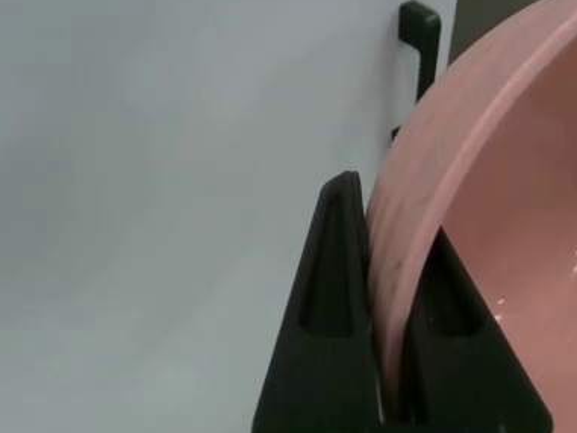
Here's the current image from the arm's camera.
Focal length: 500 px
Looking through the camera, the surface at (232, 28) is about 22.1 centimeters away.
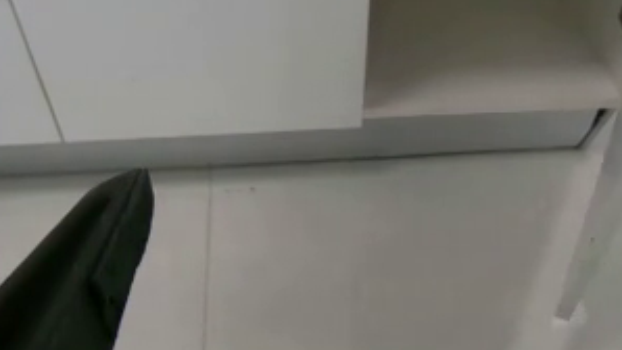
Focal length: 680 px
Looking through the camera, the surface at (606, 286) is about 87.2 centimeters away.
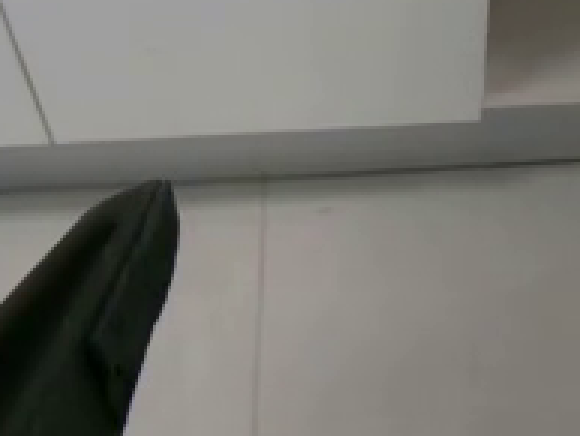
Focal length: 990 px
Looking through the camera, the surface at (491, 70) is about 93.8 centimeters away.
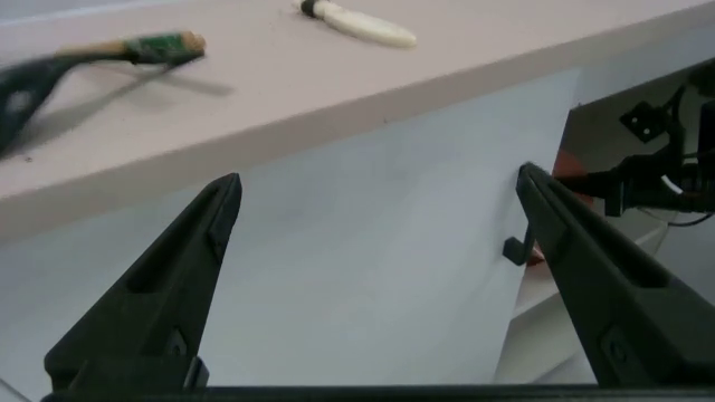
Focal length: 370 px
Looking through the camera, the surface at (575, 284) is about 9.4 centimeters away.
